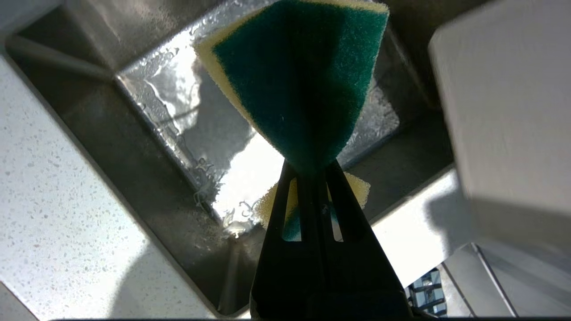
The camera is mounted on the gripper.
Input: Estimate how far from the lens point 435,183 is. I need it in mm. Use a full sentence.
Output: The distance from the camera to point 435,183 is 358 mm.
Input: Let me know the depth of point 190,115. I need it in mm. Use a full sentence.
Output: In this image, the depth of point 190,115 is roughly 498 mm.
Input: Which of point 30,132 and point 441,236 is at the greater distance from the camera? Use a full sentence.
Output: Of point 30,132 and point 441,236, the camera is farther from point 441,236.
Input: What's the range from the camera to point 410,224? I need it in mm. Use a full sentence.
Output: Point 410,224 sits 361 mm from the camera.
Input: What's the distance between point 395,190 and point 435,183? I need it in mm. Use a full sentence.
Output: The vector from point 395,190 to point 435,183 has a length of 50 mm.
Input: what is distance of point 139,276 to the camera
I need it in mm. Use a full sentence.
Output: The picture puts point 139,276 at a depth of 335 mm.
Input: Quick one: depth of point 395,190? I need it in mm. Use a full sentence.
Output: From the viewpoint of this photo, point 395,190 is 384 mm away.
